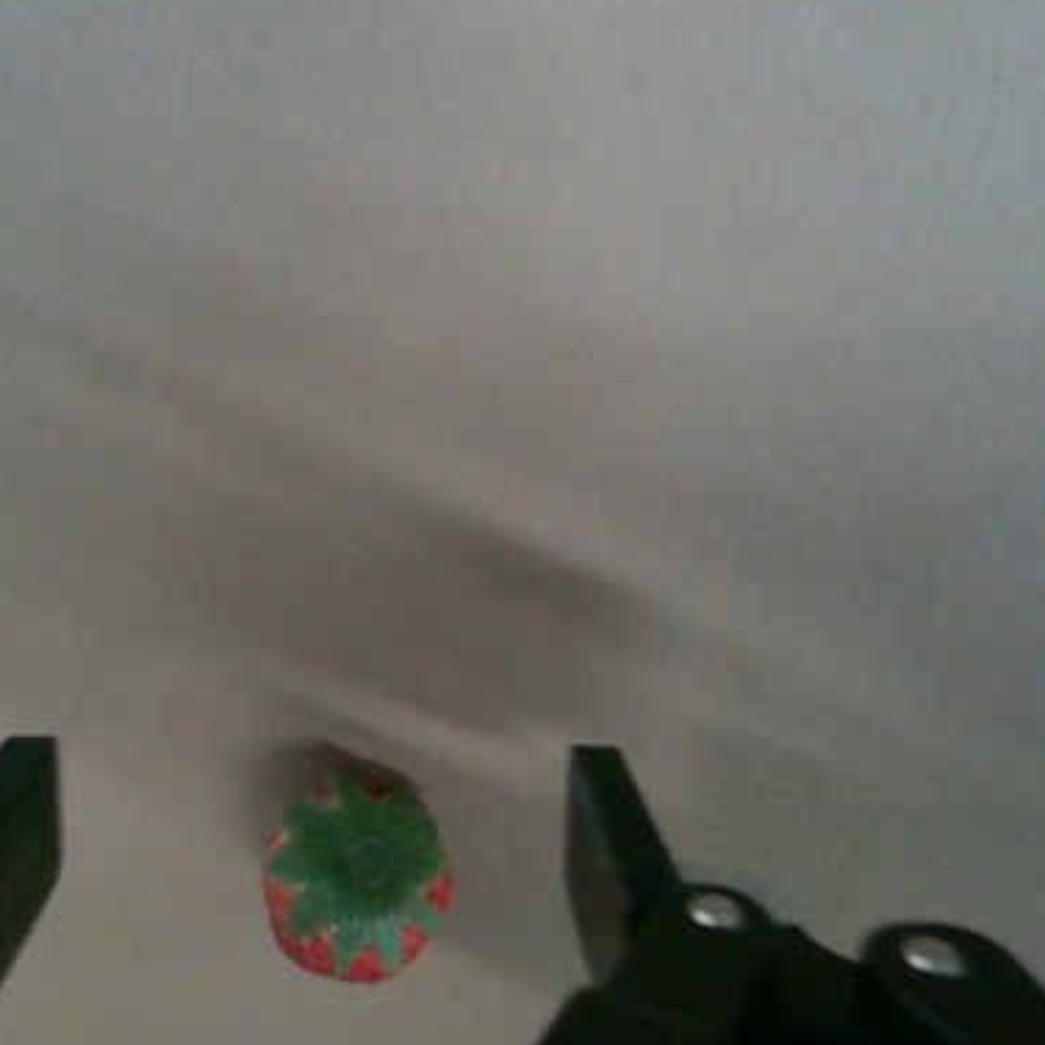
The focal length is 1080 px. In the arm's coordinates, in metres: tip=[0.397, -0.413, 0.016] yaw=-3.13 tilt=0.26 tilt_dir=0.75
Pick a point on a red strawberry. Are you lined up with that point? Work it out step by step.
Red strawberry: at (356, 877)
Going straight down, the gripper lands at: (344, 745)
Gap right in the picture ≈ 0.006 m
Gap up in the picture ≈ -0.012 m
Picture right, in the arm's axes = (cos(yaw), sin(yaw)) = (cos(-3.13), sin(-3.13)) = (-1.000, -0.012)
Picture up, in the arm's axes = (-sin(yaw), cos(yaw)) = (0.012, -1.000)
Move = gap right * picture right + gap up * picture up = 0.006 * (-1.000, -0.012) + (-0.012) * (0.012, -1.000) = (-0.006, 0.012) m
Goal = tip + move = (0.397, -0.413) + (-0.006, 0.012) = (0.391, -0.401) m
Distance to move = sqrt((-0.006)^2 + 0.012^2) = 0.013 m
Lined up (within 0.02 m)? 0.013 < 0.02, so yes
